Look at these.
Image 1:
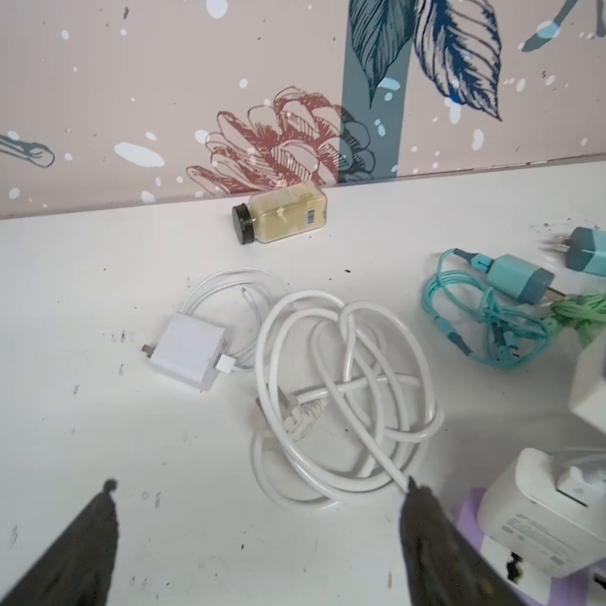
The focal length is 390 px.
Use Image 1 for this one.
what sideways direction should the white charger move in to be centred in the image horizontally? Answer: left
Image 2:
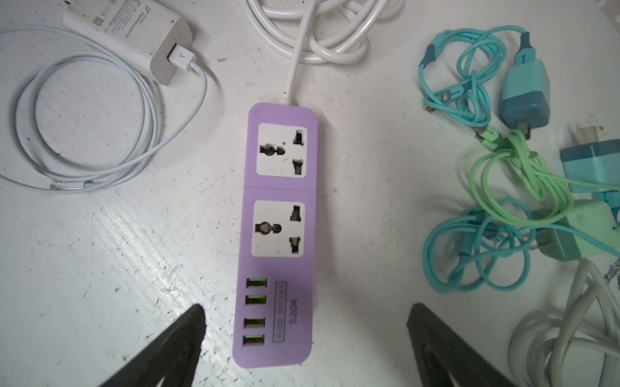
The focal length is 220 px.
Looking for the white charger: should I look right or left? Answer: left
